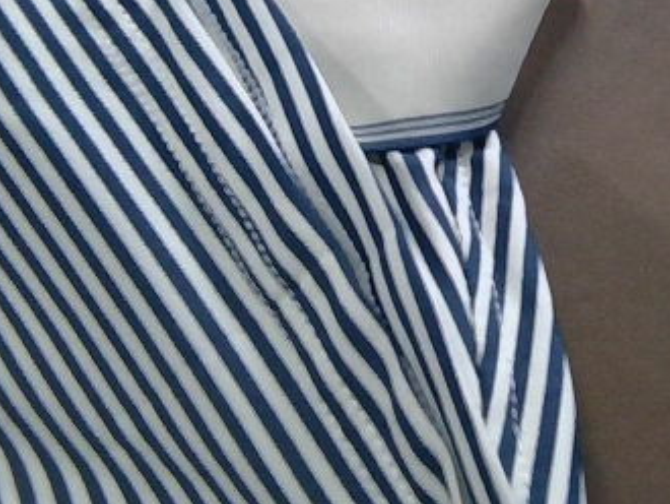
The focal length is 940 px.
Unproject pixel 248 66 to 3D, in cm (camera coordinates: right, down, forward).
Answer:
(-1.8, -4.0, 20.3)

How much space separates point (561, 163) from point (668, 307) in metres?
0.038

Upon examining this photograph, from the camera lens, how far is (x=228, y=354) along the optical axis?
197 mm

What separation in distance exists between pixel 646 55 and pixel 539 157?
0.105ft

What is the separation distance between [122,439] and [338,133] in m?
0.081

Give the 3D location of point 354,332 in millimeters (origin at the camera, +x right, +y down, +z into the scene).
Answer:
(4, 16, 194)

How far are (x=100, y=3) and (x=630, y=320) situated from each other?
133 millimetres

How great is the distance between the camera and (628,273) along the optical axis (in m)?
0.193

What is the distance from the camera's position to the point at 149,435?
20.8 cm

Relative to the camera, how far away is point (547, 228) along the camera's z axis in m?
0.198

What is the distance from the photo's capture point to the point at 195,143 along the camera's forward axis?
204 mm

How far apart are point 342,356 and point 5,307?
78 millimetres

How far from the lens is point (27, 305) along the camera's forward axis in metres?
0.217

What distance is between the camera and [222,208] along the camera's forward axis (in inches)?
7.95

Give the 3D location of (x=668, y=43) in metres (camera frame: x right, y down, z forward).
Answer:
(0.072, -0.045, 0.193)

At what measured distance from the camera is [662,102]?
0.634ft

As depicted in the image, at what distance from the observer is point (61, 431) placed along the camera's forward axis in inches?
8.52

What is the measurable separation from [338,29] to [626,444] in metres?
0.107
